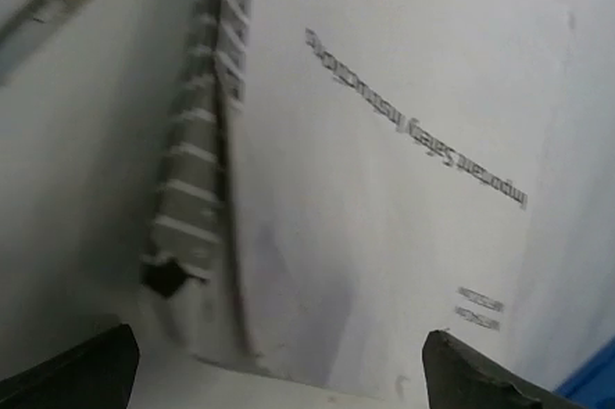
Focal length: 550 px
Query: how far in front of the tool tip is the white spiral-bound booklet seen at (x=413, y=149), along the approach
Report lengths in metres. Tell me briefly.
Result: 0.09 m more.
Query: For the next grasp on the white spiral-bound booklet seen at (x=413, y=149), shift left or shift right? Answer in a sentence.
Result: I'm going with right.
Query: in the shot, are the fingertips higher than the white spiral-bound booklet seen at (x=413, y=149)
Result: No.
